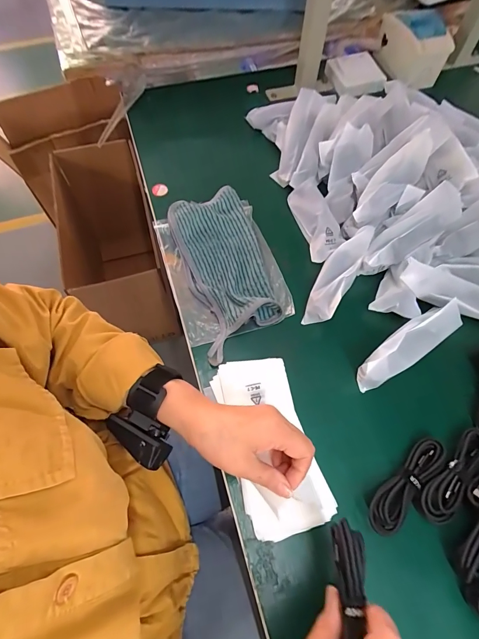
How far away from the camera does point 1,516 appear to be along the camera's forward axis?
0.17 meters

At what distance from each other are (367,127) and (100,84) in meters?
1.12

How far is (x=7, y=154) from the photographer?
1.14 m

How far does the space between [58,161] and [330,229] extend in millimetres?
1031

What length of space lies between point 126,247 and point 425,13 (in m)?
1.11

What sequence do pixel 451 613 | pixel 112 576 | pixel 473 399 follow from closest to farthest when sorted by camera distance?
pixel 112 576, pixel 451 613, pixel 473 399

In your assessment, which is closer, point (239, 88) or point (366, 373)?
point (366, 373)

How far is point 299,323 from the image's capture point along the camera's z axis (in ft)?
1.42

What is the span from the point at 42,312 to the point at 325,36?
25.33 inches

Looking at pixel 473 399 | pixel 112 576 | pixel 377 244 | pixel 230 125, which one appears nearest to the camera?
pixel 112 576

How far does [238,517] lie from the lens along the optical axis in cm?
33.0

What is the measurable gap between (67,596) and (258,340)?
30.5 cm

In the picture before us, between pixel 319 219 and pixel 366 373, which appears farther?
pixel 319 219

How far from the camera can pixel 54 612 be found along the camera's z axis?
0.17 meters

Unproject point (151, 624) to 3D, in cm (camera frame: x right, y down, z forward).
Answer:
(-8.2, 28.5, 29.7)

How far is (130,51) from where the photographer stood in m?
0.58

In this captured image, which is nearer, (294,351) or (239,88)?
(294,351)

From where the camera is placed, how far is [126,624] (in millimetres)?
197

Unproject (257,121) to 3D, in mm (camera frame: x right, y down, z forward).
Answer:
(29, -333, 582)

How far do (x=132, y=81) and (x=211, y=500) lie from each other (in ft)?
2.31

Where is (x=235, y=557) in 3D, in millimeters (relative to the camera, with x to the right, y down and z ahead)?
(-5, 315, 425)

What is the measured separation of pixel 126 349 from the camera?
331 mm

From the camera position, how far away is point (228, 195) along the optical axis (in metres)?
0.50
